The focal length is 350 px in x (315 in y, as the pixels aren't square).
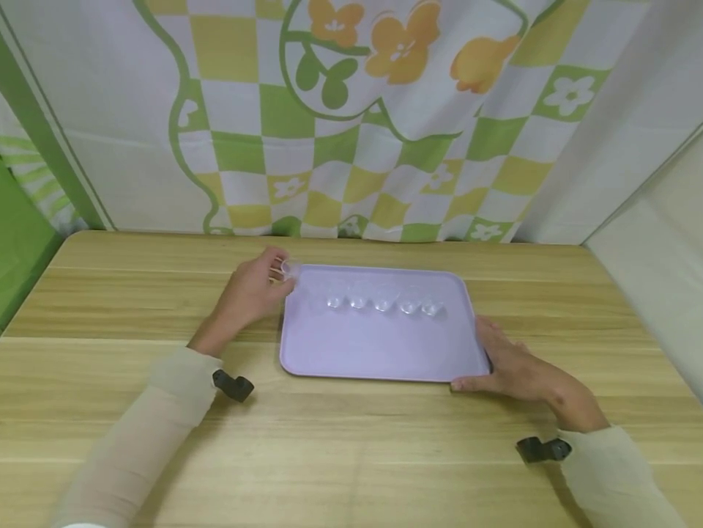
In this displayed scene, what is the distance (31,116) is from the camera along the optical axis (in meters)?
0.462

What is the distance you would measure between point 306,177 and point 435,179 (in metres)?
0.208

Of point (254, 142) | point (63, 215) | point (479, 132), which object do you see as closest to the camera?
point (254, 142)

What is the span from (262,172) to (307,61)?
0.180 meters

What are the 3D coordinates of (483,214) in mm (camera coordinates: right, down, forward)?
(235, -99, 660)

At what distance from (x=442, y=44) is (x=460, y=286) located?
15.23 inches

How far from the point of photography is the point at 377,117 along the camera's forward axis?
19.09 inches

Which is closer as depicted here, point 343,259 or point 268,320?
point 268,320

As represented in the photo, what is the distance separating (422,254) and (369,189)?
7.22 inches

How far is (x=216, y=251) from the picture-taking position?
0.634 meters

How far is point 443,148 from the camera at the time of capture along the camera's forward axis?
1.662 feet

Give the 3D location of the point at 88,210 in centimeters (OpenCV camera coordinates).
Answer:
(-48.2, -10.8, 60.6)

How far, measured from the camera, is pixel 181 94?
1.399ft

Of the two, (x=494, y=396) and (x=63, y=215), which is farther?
(x=63, y=215)

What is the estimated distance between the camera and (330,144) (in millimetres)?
517

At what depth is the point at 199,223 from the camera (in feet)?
2.033

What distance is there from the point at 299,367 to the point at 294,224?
311mm

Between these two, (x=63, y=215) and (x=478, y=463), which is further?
(x=63, y=215)

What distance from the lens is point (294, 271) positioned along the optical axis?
0.547 m

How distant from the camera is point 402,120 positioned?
473 mm

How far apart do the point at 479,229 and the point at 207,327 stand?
0.528 meters

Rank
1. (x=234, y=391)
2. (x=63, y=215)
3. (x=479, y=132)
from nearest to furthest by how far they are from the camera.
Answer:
(x=234, y=391) < (x=479, y=132) < (x=63, y=215)

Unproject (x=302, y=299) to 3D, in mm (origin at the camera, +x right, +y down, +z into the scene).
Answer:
(-81, 64, 570)
